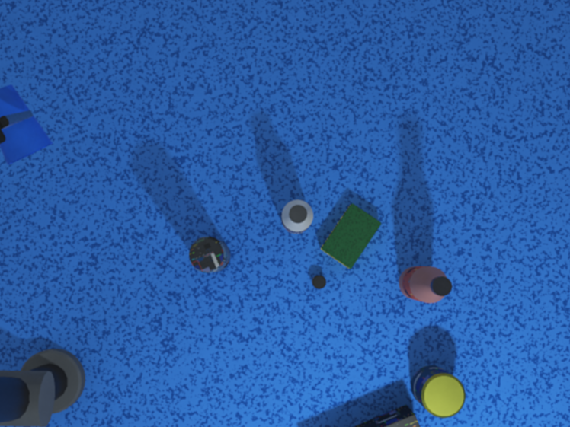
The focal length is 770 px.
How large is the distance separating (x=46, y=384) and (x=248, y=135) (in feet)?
1.820

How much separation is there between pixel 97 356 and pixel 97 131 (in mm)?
409

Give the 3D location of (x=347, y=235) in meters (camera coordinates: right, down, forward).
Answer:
(0.112, 0.039, 1.369)

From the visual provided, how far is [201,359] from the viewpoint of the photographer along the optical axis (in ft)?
4.532

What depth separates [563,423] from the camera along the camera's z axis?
137.9 centimetres

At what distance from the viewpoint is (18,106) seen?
1.115 metres

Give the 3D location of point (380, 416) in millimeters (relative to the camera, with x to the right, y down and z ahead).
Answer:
(170, 363, 1366)

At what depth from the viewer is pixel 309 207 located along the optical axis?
50.99 inches

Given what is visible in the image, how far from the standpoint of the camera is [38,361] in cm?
134.4

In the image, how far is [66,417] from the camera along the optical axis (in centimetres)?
137.2

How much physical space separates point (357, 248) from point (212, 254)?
27.5 centimetres

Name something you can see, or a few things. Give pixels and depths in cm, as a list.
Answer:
- cylinder (318, 282): 136.9 cm
- sponge (350, 236): 136.9 cm
- jar (209, 255): 124.1 cm
- can (438, 391): 127.2 cm

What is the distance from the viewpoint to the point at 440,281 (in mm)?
1164

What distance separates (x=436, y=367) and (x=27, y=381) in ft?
2.244

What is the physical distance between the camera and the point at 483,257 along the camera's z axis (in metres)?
1.398
